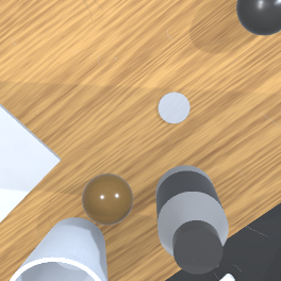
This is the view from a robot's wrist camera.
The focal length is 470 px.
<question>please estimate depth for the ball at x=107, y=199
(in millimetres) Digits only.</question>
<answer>346</answer>
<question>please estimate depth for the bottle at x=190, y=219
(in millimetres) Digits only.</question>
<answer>296</answer>
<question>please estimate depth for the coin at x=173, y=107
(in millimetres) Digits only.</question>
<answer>366</answer>
